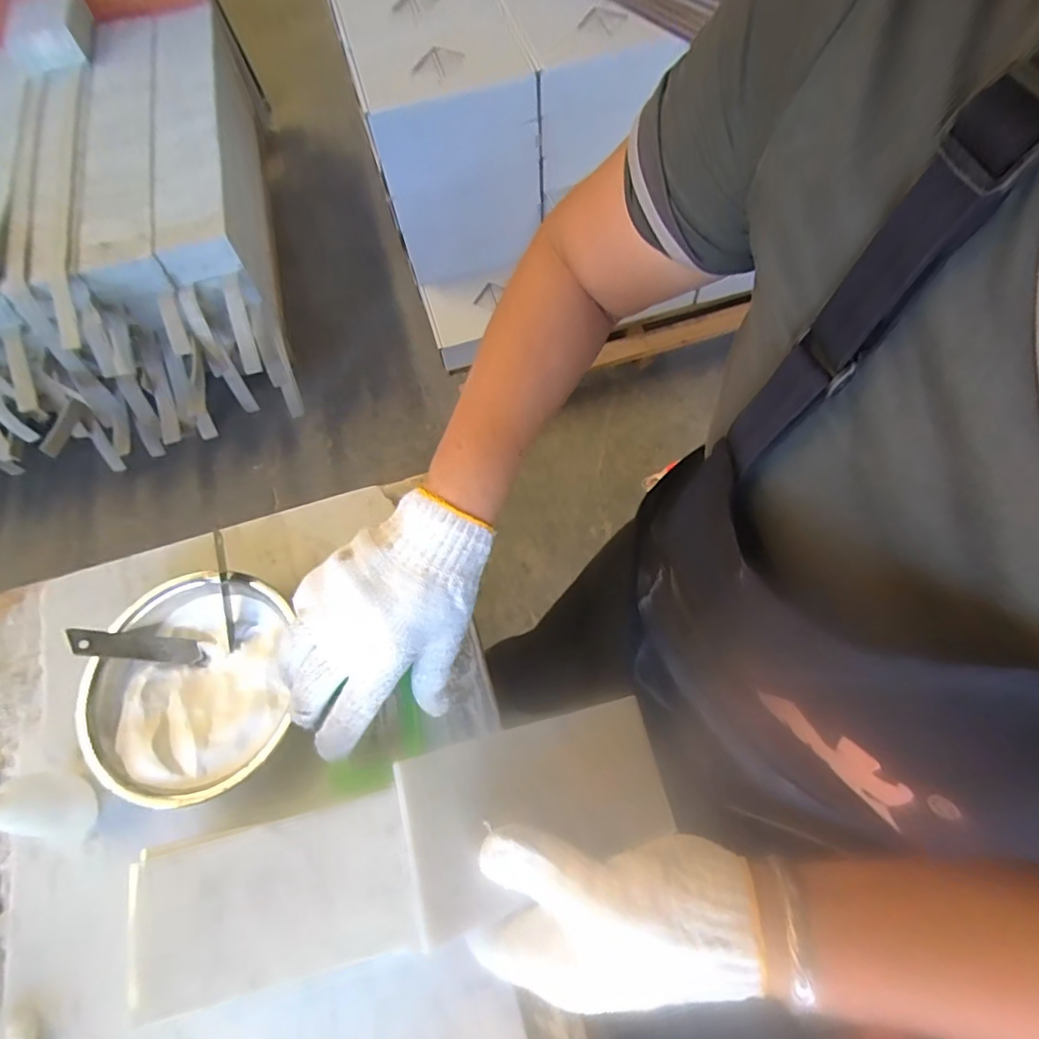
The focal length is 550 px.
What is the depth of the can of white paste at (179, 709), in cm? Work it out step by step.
Opposite edges: (177, 577), (177, 809)
Physical size ≈ 16.9 cm
Apparent size = 809 - 577 = 232 px
Depth = focal length · physical size / apparent size = 550 · 16.9 / 232 = 40.1 cm
